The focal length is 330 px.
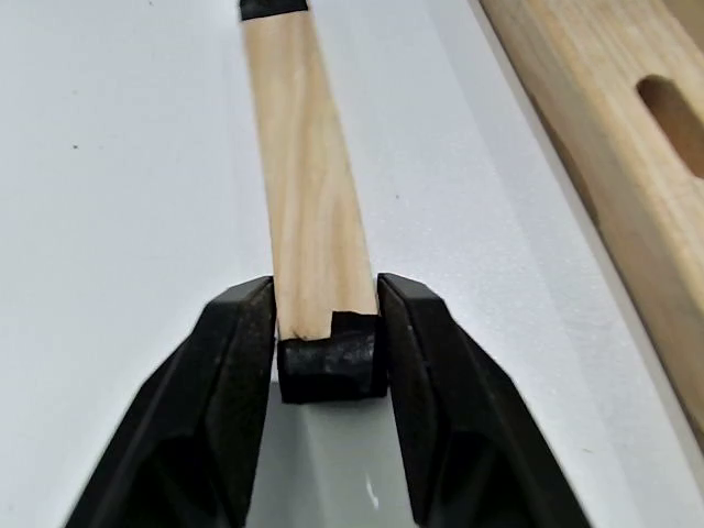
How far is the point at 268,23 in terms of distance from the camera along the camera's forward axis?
114 mm

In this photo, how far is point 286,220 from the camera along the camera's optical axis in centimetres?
9.6

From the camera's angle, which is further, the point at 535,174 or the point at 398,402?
the point at 535,174

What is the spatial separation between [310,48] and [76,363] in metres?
0.12

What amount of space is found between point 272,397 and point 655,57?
0.15 meters

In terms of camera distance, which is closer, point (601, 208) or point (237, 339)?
point (237, 339)

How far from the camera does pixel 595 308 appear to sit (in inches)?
4.05

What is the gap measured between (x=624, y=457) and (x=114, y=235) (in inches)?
6.63

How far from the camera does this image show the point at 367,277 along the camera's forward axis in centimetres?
9.1

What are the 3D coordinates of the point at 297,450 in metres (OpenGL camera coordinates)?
(-0.015, -0.048, -0.092)

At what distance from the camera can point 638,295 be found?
98 millimetres

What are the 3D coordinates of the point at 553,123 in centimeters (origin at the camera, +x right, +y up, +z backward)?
(7.0, 5.3, -11.4)

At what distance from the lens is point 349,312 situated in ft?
0.29

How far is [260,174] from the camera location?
0.387 ft

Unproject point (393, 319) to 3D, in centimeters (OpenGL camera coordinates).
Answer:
(1.1, -1.0, -8.2)

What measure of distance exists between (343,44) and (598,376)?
0.14 metres

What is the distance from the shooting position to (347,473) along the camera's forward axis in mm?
90

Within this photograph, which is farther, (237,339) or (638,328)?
(638,328)

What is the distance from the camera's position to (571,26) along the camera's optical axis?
4.10 inches

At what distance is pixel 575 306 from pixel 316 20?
0.14 metres

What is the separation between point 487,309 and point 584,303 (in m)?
0.03
